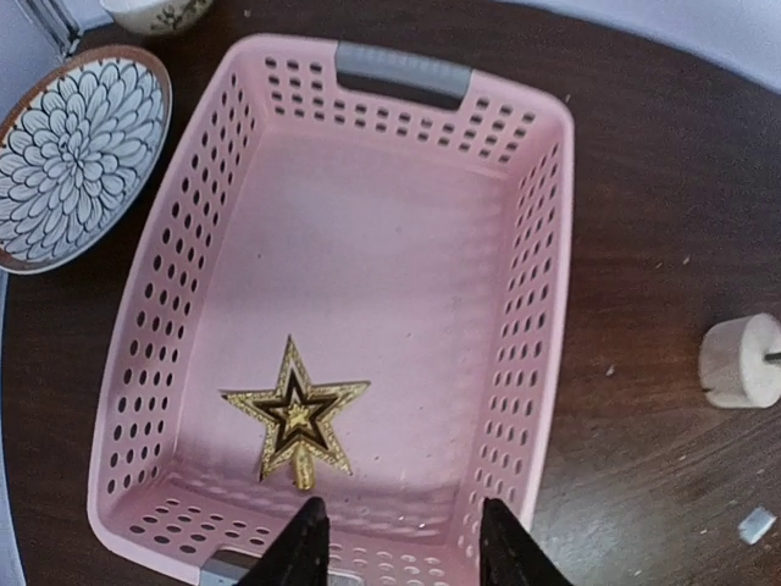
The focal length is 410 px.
Provide the 3D position vector of the gold star in the camera's frame, axes x right, y down, z forward, in cm.
(-6.4, 6.7, 24.3)

